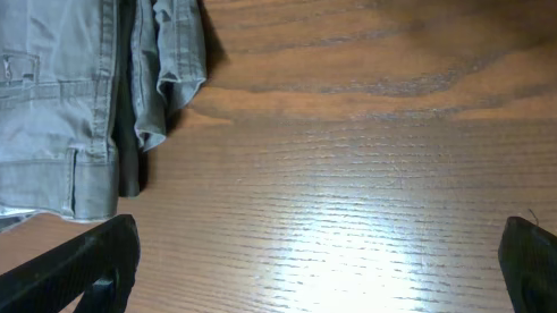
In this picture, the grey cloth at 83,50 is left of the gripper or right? Left.
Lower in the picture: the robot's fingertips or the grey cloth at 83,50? The robot's fingertips.
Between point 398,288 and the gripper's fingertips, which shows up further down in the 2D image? Point 398,288.
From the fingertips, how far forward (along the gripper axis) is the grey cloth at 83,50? Approx. 0.194 meters.
